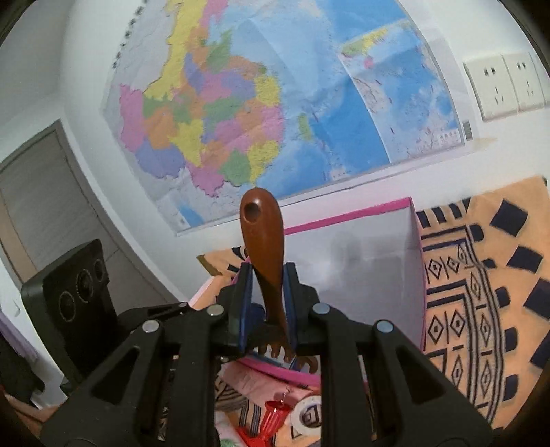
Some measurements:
Which lies at the greater depth: the map seen at (275, 103) or the back scratcher seen at (263, 234)?
Options: the map | the back scratcher
Answer:
the map
Distance between the map seen at (275, 103) and the pink box seen at (361, 211) please
Options: 11.2 cm | 5.8 cm | 21.7 cm | 41.9 cm
Answer:
21.7 cm
depth from camera for the pink box seen at (361, 211)
Options: 6.6 cm | 13.9 cm | 29.3 cm
Answer:
29.3 cm
How far from the camera would you say the surface at (345, 203) is?
Options: 4.2 cm | 17.5 cm | 8.6 cm | 35.7 cm
Answer:
35.7 cm
Report the depth value at the surface at (319, 343).
Options: 4.7 cm | 3.3 cm | 9.5 cm | 6.7 cm
Answer:
6.7 cm
What's the camera's distance to the surface at (246, 299)?
Options: 4.4 cm | 19.3 cm | 40.2 cm | 9.2 cm
Answer:
9.2 cm
Is the separation between the surface at (232, 382) and the camera under 10 cm?
Options: Yes | No
Answer:
No
